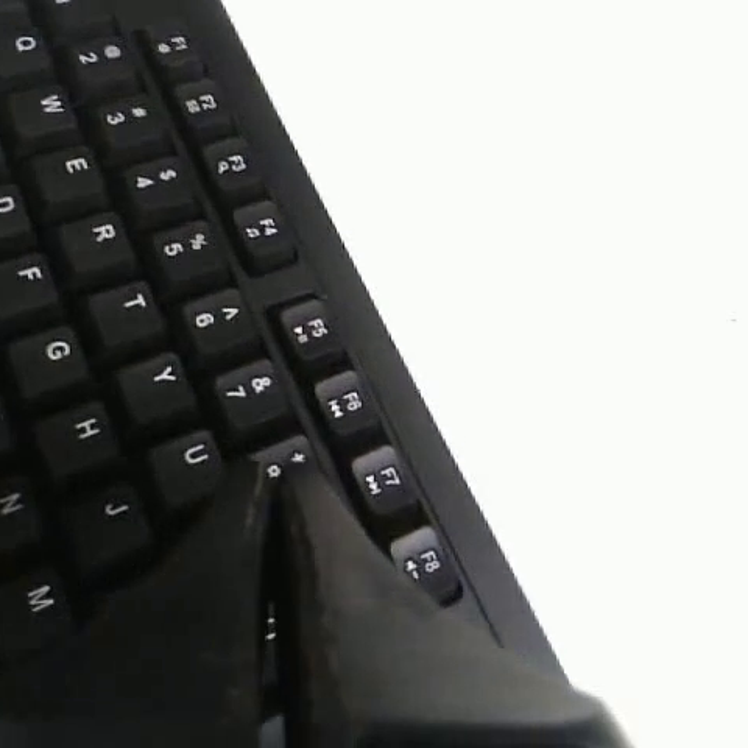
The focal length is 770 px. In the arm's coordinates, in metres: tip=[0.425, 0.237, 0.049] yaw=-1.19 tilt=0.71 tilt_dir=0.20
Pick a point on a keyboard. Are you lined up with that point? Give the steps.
Keyboard: at (2, 279)
Spot straight below the gripper: (237, 569)
Error right in the image ≈ -0.053 m
Error up in the image ≈ 0.060 m
Image right, in the arm's axes = (cos(yaw), sin(yaw)) = (cos(-1.19), sin(-1.19)) = (0.372, -0.928)
Image up, in the arm's axes = (-sin(yaw), cos(yaw)) = (0.928, 0.372)
Move = error right × image right + error up × image up = -0.053 × (0.372, -0.928) + 0.060 × (0.928, 0.372) = (0.036, 0.072) m
Target = tip + move = (0.425, 0.237) + (0.036, 0.072) = (0.461, 0.309) m
Length of the move = √(0.036² + 0.072²) = 0.080 m
Lined up (within 0.02 m)? 0.080 ≥ 0.02, so no
